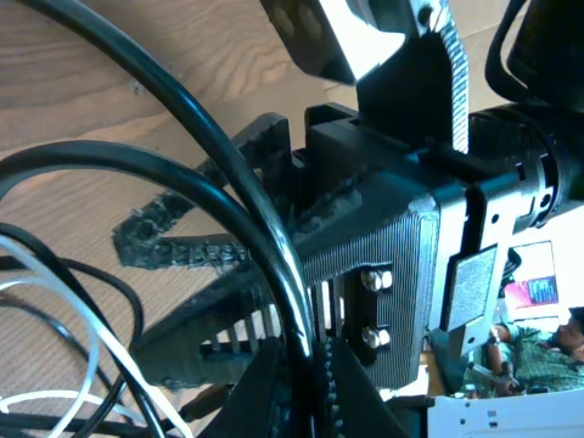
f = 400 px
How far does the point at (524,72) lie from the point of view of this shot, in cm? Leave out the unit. 14.2
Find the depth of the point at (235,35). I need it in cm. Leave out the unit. 55.8
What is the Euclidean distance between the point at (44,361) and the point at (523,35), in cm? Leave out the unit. 30.9
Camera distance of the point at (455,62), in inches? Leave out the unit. 4.3
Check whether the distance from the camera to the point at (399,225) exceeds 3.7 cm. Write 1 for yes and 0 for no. 1
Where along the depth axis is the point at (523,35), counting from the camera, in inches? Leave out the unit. 5.6
